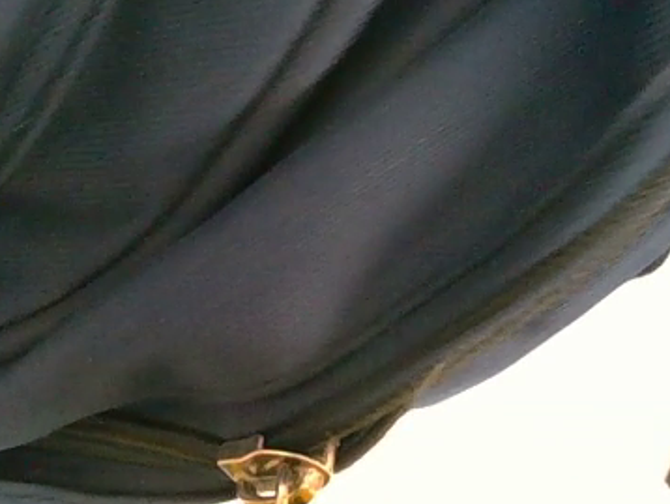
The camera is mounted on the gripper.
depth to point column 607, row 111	14.4 cm
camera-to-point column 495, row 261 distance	14.3 cm
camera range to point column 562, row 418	22.4 cm
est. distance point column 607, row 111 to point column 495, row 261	3.5 cm
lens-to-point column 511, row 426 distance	22.0 cm
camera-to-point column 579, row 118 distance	14.3 cm
